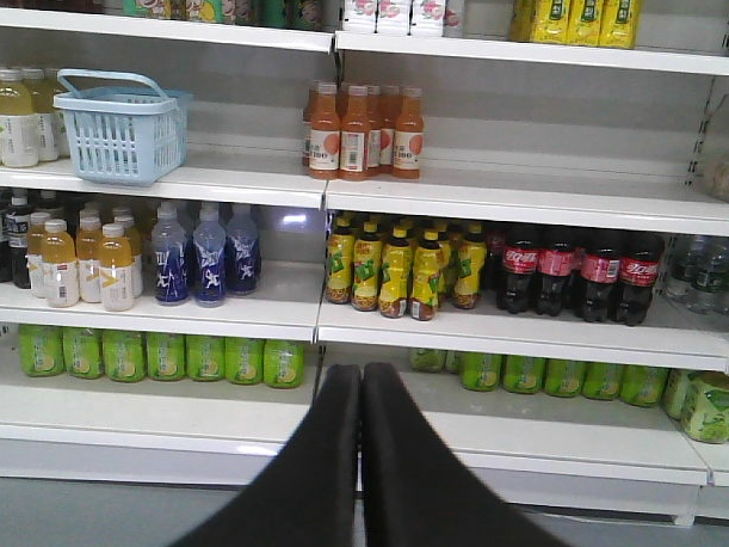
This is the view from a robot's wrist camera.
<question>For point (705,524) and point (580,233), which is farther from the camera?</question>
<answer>point (705,524)</answer>
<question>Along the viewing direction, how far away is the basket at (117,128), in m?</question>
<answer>1.06</answer>
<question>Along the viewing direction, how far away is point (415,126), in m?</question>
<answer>1.30</answer>
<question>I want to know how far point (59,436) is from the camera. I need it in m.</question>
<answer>1.30</answer>
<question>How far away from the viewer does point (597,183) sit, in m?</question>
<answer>1.41</answer>
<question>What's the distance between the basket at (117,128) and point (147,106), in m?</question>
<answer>0.07</answer>
